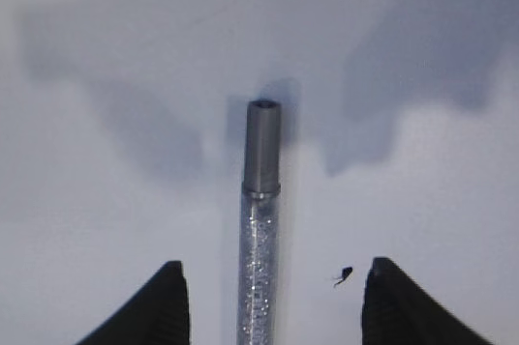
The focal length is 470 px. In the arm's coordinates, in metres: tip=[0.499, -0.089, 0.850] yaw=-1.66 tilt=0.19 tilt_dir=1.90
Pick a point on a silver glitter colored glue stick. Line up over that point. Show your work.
Silver glitter colored glue stick: at (259, 248)
Spot straight below the gripper: (298, 166)
Offset right in the image ~ -0.012 m
Offset up in the image ~ -0.028 m
Image right, in the arm's axes = (cos(yaw), sin(yaw)) = (cos(-1.66), sin(-1.66)) = (-0.089, -0.996)
Image up, in the arm's axes = (-sin(yaw), cos(yaw)) = (0.996, -0.089)
Move = offset right * image right + offset up * image up = -0.012 * (-0.089, -0.996) + (-0.028) * (0.996, -0.089) = (-0.027, 0.014) m
Goal = tip + move = (0.499, -0.089) + (-0.027, 0.014) = (0.472, -0.075) m
Length of the move = sqrt((-0.027)**2 + 0.014**2) = 0.030 m
Lined up before moving (within 0.02 m)? 0.030 >= 0.02, so no
